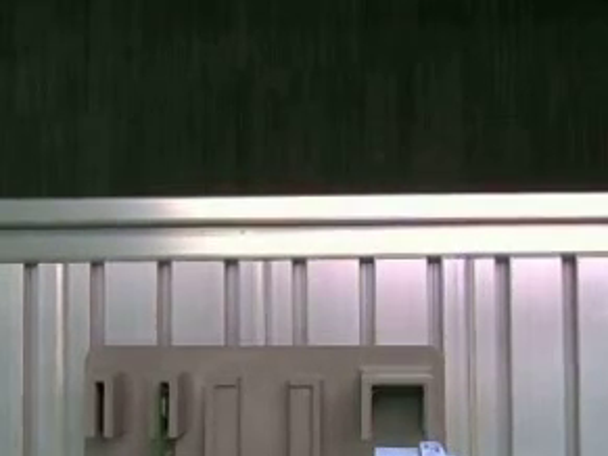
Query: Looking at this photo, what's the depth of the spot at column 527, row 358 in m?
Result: 0.47m
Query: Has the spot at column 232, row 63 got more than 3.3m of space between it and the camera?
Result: no
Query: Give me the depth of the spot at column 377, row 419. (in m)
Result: 0.46m
